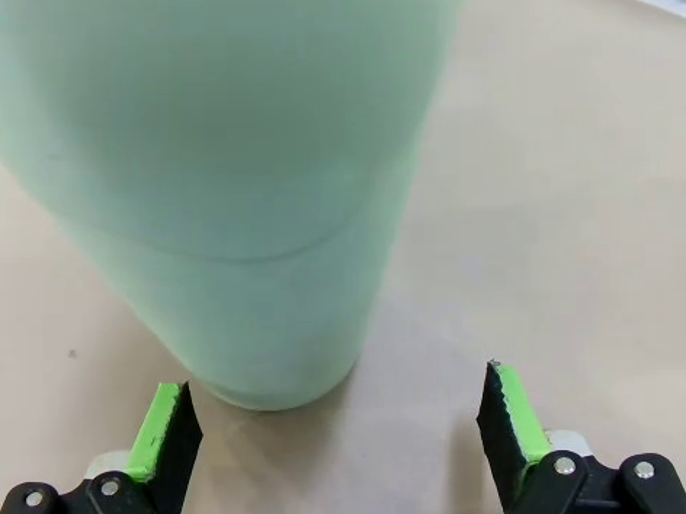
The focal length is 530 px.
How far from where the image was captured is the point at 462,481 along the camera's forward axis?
159 mm

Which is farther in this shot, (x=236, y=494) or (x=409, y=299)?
(x=409, y=299)

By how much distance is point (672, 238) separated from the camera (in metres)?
0.209

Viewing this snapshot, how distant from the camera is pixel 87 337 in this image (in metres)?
0.180

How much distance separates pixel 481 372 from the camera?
0.179m

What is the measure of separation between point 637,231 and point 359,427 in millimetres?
149

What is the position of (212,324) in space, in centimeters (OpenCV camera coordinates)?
(-2.7, 1.4, 10.7)

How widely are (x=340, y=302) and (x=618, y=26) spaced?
0.992 ft

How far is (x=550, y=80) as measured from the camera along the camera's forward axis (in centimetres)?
25.9

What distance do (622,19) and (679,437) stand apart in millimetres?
273

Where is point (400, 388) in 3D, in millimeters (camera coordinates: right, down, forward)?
(20, 45, 175)

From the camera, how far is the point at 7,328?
0.179 m

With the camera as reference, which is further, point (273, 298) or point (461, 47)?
point (461, 47)

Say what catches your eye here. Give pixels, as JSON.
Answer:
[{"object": "cup", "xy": [196, 134]}]

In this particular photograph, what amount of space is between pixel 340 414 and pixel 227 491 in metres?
0.045

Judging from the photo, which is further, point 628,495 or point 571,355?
point 571,355

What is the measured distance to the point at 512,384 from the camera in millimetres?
135

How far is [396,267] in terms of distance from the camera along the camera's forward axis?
0.653 ft
